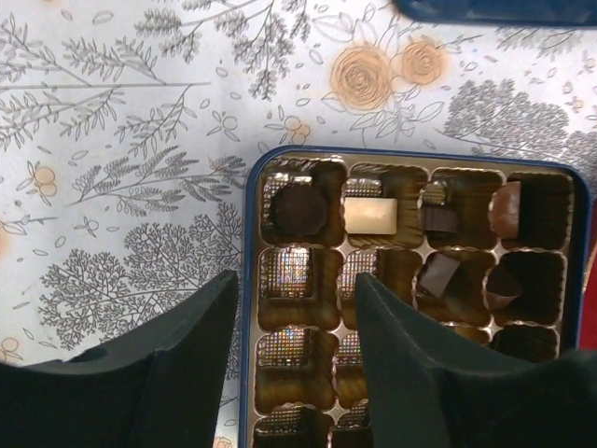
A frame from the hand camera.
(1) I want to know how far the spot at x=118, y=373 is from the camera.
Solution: 54 mm.
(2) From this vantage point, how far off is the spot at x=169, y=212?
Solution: 233 mm.
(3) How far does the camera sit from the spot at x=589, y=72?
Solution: 269 mm.
